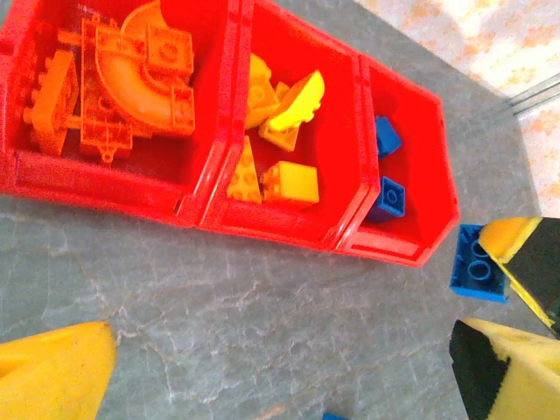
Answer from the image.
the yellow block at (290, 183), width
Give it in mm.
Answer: 35mm
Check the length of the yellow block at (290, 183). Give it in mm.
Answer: 50mm
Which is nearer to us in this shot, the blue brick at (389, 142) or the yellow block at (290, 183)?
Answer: the yellow block
